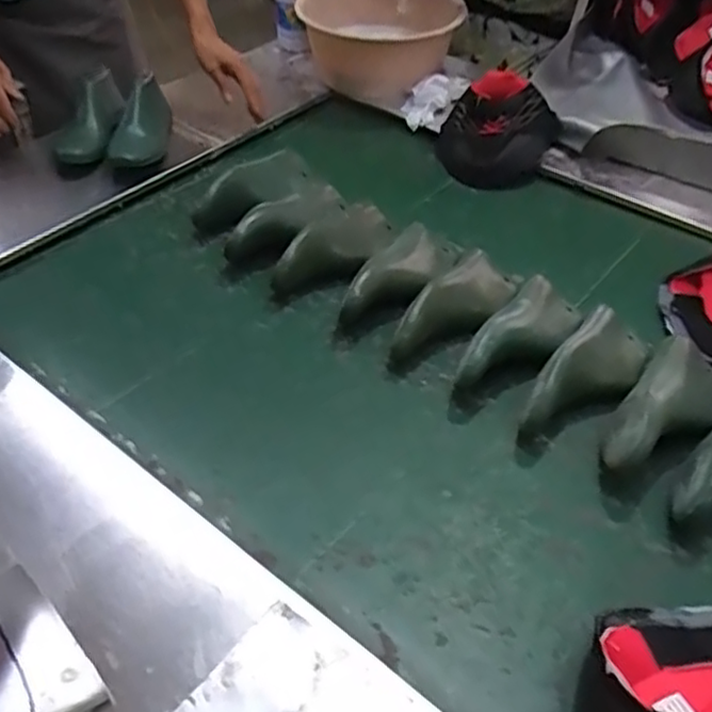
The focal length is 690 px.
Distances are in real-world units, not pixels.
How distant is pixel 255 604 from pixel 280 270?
44.4 centimetres

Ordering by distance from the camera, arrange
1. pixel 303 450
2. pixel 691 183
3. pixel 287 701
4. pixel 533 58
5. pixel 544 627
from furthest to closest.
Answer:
1. pixel 533 58
2. pixel 691 183
3. pixel 303 450
4. pixel 544 627
5. pixel 287 701

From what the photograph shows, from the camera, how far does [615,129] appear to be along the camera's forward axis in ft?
3.440

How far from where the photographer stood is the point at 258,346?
83.6 cm

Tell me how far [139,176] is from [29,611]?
703mm

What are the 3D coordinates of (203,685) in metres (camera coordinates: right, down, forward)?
(-0.119, 0.257, 0.539)

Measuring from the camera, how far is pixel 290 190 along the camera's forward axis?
3.293 ft

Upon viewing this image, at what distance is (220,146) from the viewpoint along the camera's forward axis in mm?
1153

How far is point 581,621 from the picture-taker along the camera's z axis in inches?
23.99

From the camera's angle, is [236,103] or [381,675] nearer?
[381,675]

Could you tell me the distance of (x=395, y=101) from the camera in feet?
4.214

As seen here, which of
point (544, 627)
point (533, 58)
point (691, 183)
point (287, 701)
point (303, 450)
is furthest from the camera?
point (533, 58)

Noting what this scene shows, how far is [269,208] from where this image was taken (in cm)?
93.9

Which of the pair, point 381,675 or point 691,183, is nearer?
point 381,675

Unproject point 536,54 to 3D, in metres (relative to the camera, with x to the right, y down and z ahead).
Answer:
(0.360, -0.599, 1.375)

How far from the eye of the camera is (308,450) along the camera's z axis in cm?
73.4

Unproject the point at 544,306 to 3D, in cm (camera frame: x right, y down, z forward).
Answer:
(23.3, -6.1, 85.5)

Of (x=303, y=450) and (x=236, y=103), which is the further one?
(x=236, y=103)

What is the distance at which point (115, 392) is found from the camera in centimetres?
78.2

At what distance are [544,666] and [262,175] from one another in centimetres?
74.1

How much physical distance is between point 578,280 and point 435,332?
0.287m

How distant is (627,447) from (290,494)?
1.102ft

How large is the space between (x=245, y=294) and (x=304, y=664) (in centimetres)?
49.1
